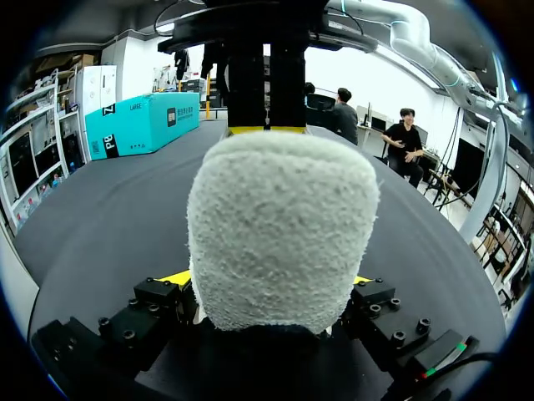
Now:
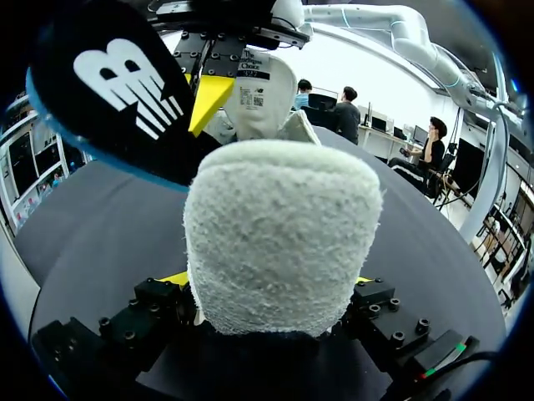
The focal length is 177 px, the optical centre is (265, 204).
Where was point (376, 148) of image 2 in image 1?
[376, 148]
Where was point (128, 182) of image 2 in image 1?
[129, 182]
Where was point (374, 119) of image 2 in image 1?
[373, 119]
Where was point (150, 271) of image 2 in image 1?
[149, 272]
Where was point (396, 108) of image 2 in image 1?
[395, 108]
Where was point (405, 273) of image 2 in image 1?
[406, 273]
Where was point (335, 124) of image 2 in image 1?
[334, 124]
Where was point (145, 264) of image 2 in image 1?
[145, 265]
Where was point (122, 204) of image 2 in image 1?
[121, 204]
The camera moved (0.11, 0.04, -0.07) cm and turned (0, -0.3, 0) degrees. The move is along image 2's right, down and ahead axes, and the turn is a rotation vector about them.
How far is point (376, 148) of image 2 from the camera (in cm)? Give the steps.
Same point in image 1: (376, 148)
Lens distortion: too large to triangulate
Depth by eye ~ 304.3 cm
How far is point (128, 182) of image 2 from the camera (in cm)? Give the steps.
Same point in image 1: (129, 182)
Lens distortion: too large to triangulate
Depth by eye ~ 24.1 cm
